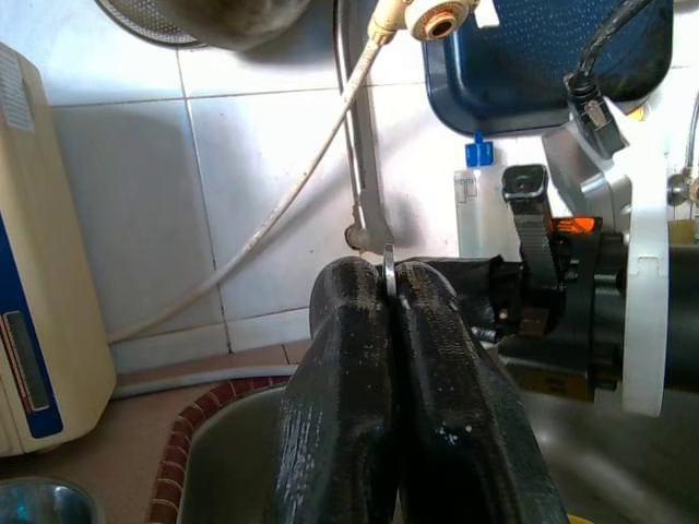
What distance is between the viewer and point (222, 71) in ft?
1.520

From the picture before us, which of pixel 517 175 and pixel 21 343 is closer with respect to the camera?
pixel 517 175

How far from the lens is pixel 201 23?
1.229ft

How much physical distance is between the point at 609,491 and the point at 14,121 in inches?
23.06

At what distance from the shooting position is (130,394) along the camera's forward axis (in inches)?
16.02

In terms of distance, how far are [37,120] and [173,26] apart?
16.1 centimetres

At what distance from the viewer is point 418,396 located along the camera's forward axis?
6.1cm

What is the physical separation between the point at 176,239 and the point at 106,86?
16.5 cm

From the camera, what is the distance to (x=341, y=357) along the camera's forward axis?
0.208 ft

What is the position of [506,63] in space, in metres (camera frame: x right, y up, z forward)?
(0.168, 0.218, 0.479)

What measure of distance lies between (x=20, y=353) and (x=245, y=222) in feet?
0.797

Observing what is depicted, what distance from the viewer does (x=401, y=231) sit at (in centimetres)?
53.0

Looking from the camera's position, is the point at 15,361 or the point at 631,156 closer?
the point at 631,156

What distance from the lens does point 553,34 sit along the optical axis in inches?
18.54

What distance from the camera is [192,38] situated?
1.422 feet

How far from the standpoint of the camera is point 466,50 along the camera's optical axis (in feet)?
1.555

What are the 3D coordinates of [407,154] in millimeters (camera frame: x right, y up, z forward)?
(65, 128, 524)

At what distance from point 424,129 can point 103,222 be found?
0.371m

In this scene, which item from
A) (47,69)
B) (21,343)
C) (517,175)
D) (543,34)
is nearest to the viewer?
(517,175)

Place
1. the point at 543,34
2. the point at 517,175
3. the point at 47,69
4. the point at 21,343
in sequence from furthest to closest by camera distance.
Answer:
the point at 543,34
the point at 47,69
the point at 21,343
the point at 517,175

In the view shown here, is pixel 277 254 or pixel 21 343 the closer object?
pixel 21 343

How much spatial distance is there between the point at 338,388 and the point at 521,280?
10.7cm

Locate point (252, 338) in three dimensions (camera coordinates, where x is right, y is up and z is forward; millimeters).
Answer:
(-114, -88, 494)
